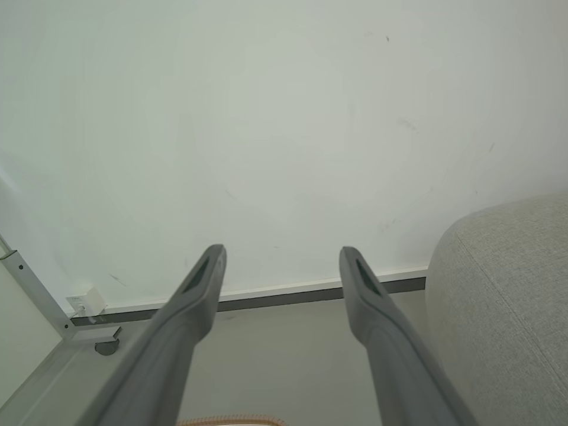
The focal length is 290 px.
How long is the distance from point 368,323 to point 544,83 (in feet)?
2.276

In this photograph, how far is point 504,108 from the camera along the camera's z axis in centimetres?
55.5

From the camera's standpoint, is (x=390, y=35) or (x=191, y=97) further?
(x=191, y=97)

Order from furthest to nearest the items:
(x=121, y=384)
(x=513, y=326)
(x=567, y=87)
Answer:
(x=567, y=87) → (x=513, y=326) → (x=121, y=384)

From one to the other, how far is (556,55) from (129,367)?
0.752 metres

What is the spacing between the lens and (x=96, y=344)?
827 mm

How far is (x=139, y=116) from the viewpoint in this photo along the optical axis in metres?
0.670

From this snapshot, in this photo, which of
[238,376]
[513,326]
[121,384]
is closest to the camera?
[121,384]

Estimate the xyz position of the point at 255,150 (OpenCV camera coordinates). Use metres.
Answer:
(-0.066, -0.139, 0.663)

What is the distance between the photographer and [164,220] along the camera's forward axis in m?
0.777

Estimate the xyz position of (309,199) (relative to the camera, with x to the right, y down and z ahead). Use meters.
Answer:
(0.058, -0.031, 0.693)

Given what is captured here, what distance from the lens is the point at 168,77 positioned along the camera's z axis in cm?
62.5

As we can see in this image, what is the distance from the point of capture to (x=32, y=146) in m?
0.742

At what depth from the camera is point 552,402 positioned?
20.0cm

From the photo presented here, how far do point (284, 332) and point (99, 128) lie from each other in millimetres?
685

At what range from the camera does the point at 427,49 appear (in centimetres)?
53.7

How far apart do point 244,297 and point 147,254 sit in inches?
12.19

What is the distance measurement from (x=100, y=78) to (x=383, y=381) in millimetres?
794

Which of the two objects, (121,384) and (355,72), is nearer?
(121,384)

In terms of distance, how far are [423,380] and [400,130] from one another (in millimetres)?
614

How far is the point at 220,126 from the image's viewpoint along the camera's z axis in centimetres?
65.3

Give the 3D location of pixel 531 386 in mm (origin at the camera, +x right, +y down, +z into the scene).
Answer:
(207, 145, 220)

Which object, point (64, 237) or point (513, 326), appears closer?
point (513, 326)
